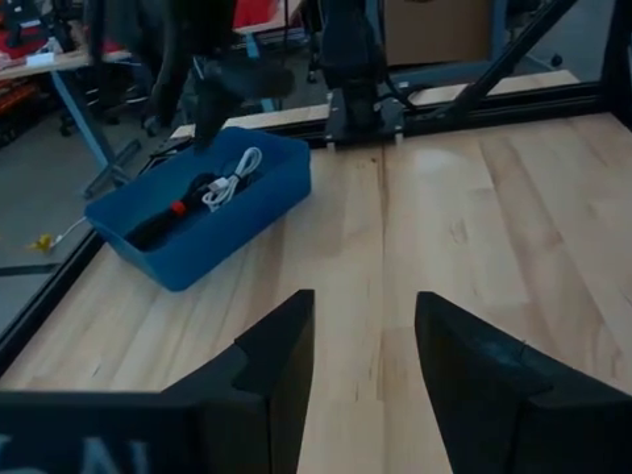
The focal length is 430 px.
how far forward along the gripper's pointing direction is the blue bin seen at <215, 232> relative to the finger tips
Reply in plain English. Along the gripper's pointing direction, the blue bin seen at <215, 232> lies ahead of the fingertips by 36.5 centimetres.
left/right distance from the fingertips to the blue bin seen at <215, 232>
Reply in plain English. The left/right gap between the gripper fingers and the blue bin seen at <215, 232> measures 14.7 centimetres to the left.
